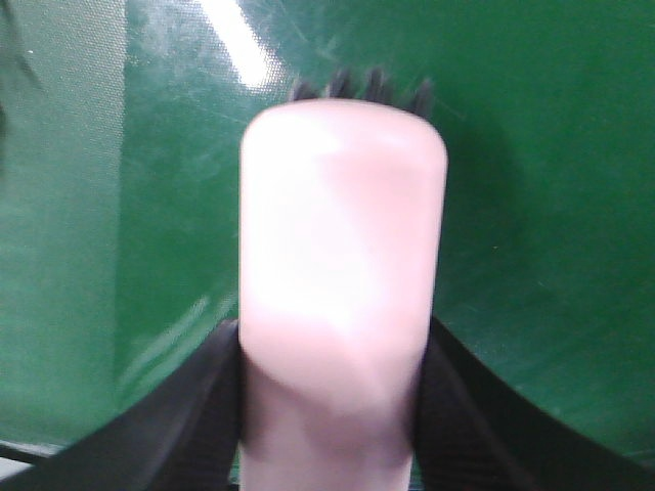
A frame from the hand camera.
Relative to the camera, is point [470, 321] farther off than point [442, 375]?
Answer:
Yep
Relative to the camera, is point [48, 282] farther off than point [461, 382]?
Answer:
Yep
Relative to the camera, is point [304, 473] farther off than point [268, 408]?
Answer:
Yep
Give the depth of point [528, 228] relative to the camera. In mm, please. No need to be exact. Answer in a sentence.
Answer:
The depth of point [528, 228] is 207 mm.
Estimate how far point [528, 228] lies from point [304, 473] in the physical scene. In mm, please. No need to be exact. Answer in a sentence.
Answer:
The vector from point [304, 473] to point [528, 228] has a length of 143 mm.
